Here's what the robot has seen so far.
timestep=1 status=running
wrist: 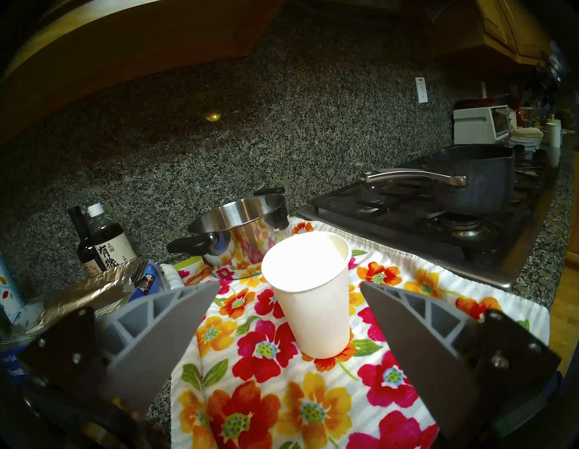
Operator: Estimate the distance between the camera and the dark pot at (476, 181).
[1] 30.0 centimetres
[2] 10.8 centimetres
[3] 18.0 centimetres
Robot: 1
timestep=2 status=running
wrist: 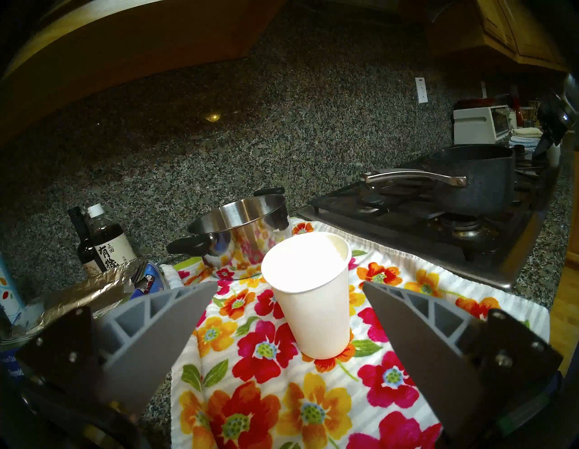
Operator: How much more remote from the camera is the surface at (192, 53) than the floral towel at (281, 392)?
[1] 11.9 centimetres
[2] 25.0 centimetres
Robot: 2
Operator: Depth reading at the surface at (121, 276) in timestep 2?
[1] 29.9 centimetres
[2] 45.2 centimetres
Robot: 1
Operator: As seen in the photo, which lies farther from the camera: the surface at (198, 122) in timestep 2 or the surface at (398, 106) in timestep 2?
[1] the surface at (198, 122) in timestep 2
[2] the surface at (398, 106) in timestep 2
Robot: 2
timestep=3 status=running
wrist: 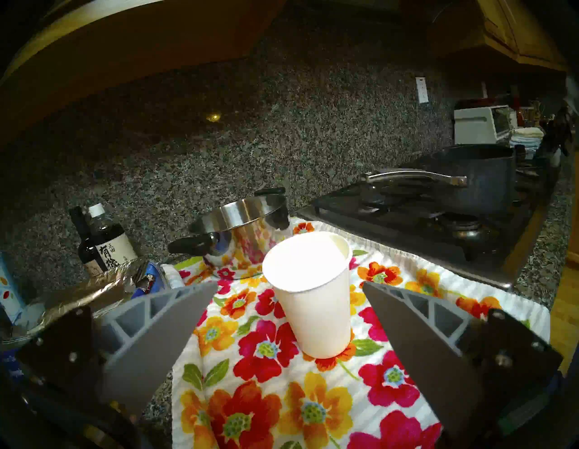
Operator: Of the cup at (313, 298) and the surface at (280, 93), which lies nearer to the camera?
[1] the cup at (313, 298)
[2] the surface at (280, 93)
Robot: 1
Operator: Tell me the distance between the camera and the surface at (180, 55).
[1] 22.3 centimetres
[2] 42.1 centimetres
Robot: 2
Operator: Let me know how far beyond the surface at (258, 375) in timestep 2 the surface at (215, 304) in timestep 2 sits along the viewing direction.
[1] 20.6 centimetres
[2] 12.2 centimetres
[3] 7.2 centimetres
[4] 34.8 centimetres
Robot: 2
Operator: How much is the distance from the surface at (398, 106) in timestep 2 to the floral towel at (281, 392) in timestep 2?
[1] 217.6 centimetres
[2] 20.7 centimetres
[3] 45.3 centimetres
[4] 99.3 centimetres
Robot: 4
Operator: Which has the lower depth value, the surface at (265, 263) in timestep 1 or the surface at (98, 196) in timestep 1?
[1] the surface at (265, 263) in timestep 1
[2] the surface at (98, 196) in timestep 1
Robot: 1
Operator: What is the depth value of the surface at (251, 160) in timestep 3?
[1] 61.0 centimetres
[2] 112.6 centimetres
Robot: 1
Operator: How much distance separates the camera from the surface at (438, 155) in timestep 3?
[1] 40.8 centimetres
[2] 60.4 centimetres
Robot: 1
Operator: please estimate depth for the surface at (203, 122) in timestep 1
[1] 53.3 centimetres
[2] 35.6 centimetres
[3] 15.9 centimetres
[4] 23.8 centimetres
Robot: 1
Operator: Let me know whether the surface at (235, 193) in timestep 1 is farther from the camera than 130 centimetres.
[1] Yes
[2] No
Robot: 2
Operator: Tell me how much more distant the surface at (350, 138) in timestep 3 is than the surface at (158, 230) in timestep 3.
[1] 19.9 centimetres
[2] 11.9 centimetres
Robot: 1
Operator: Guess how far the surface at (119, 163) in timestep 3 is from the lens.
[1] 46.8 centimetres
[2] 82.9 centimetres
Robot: 1
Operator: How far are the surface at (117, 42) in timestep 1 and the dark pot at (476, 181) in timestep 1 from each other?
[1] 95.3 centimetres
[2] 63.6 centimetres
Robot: 2
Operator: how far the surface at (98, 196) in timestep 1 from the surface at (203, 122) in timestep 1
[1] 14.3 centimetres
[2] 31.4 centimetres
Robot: 2
